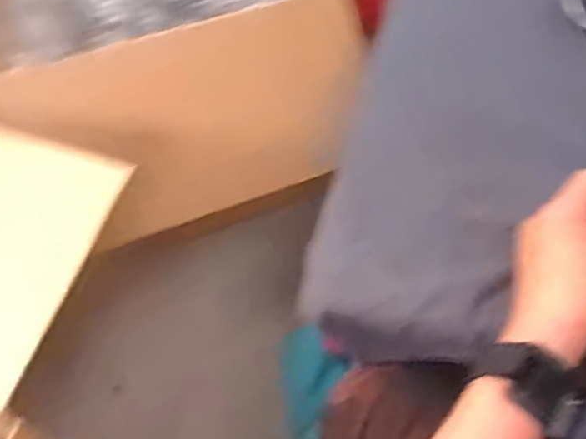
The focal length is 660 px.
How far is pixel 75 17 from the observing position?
1057 mm

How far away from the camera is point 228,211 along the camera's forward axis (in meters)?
0.914

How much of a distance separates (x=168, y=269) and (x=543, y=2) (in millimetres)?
583

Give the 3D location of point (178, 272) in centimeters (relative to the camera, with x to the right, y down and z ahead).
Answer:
(-14.4, 7.2, 91.8)

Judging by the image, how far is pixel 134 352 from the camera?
0.890 m

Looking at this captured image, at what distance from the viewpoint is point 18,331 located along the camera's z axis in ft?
1.980

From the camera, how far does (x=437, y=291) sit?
0.417 m

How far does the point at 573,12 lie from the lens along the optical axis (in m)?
0.536

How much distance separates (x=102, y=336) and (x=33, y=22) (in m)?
0.475

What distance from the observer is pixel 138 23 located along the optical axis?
1097mm

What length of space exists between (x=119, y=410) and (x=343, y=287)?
1.808ft

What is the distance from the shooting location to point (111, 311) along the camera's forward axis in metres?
0.896

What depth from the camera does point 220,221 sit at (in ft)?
3.009

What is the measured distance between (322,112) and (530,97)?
0.391 metres

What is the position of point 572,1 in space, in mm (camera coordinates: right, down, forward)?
(239, -186, 538)

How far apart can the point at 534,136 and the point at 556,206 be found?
156 mm

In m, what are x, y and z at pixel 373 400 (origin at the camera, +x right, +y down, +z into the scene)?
(0.061, 0.134, 0.482)
